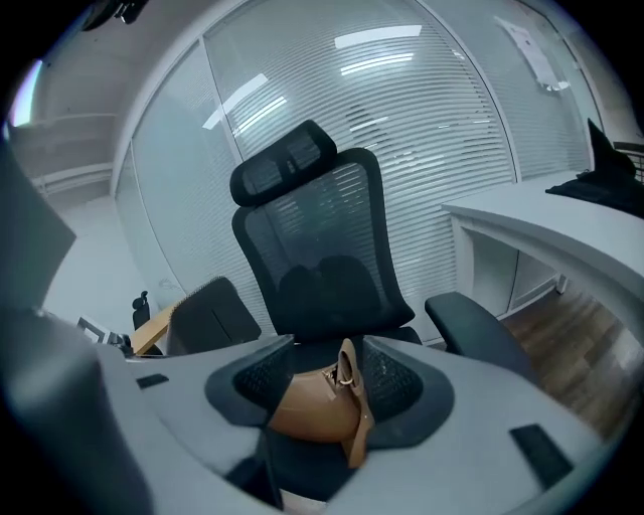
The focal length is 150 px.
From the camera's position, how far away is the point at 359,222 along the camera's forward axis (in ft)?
1.331

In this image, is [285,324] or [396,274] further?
[396,274]

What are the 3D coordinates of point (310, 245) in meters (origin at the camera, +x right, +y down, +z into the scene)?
(-0.041, -0.039, 0.456)

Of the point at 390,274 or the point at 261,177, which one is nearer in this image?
the point at 390,274

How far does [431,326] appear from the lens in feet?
2.125

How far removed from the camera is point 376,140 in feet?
1.422

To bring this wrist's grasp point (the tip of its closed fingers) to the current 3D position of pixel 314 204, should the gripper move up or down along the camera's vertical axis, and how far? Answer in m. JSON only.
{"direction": "up", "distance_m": 0.214}

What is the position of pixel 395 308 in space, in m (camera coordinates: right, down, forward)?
(0.210, 0.145, 0.409)

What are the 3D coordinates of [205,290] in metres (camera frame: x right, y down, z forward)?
(-0.451, 0.120, 0.488)

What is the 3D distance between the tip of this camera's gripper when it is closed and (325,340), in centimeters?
47.4

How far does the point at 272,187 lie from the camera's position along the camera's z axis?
17.90 inches

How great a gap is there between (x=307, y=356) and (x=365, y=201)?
0.538 m

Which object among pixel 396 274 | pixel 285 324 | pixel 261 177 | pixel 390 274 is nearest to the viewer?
pixel 390 274

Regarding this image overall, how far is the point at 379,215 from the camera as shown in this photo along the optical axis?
38.6cm

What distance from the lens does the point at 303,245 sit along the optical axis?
1.517ft

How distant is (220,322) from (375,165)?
0.780 meters

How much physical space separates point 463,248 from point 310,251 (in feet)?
1.818

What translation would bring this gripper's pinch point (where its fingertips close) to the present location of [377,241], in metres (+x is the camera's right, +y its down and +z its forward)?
(0.153, -0.099, 0.290)

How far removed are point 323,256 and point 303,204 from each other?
17.2cm

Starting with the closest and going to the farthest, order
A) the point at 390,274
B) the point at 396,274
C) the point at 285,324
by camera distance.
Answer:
the point at 390,274, the point at 285,324, the point at 396,274

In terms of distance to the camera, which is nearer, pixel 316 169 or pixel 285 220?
pixel 316 169

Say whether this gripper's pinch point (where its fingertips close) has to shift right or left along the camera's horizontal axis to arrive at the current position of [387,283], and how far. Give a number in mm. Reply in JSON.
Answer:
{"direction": "right", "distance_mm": 184}

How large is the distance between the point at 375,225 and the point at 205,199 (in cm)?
81.5

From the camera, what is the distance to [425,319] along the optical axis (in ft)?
2.097

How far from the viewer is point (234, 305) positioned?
24.39 inches

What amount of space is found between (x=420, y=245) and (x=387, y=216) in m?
0.175

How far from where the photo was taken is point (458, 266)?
1.658ft
